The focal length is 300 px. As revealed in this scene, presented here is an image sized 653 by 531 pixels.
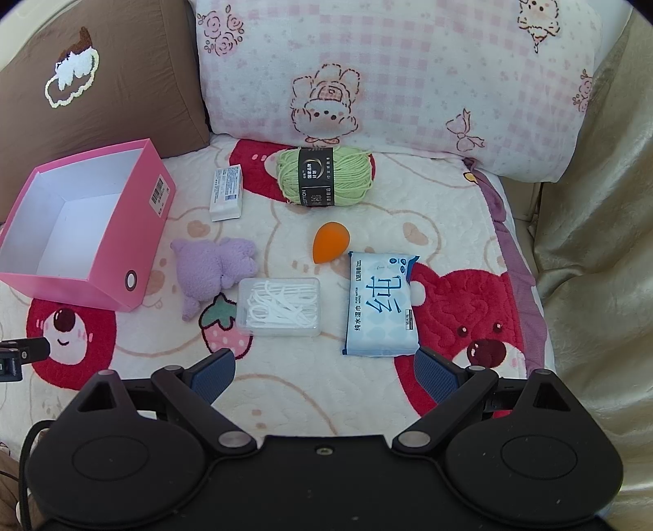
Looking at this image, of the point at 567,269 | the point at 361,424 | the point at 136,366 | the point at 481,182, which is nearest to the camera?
the point at 361,424

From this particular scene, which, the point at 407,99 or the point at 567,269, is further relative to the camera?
the point at 567,269

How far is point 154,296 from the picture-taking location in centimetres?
35.0

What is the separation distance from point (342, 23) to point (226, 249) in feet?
1.06

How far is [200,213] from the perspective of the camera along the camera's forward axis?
1.302 ft

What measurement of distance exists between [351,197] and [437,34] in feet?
0.84

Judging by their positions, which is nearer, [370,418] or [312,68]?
[370,418]

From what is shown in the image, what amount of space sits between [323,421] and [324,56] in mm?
436

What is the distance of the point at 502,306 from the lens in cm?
32.6

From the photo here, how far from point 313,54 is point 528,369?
478mm

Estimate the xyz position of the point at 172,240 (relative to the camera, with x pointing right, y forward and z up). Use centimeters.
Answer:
(-20.9, 38.2, 6.0)

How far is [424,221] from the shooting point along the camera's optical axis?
38.4 cm

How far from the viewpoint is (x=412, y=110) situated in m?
0.37

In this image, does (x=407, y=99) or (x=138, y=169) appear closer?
(x=138, y=169)

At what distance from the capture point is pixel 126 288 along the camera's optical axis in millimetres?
308

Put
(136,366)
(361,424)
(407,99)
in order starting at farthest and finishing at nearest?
1. (407,99)
2. (136,366)
3. (361,424)

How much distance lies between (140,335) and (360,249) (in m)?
0.30

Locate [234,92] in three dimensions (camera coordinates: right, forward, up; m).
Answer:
(-0.128, 0.363, 0.275)

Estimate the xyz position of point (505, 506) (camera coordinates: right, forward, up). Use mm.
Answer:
(31, 34, -37)

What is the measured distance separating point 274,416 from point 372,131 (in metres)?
0.40

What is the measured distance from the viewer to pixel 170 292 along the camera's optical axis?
353mm

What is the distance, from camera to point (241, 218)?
392mm

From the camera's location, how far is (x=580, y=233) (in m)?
0.49
